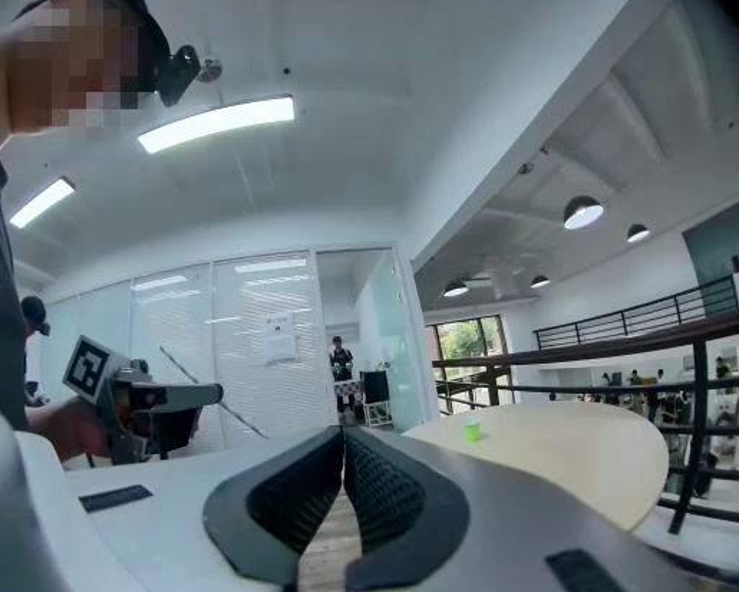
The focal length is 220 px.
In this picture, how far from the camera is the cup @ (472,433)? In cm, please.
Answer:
68.3cm
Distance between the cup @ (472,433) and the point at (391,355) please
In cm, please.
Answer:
203.0cm
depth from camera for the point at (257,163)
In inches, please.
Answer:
85.3in
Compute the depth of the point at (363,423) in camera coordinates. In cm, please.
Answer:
333.7cm
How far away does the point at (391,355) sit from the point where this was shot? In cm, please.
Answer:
269.3cm
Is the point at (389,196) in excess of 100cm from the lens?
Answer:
yes
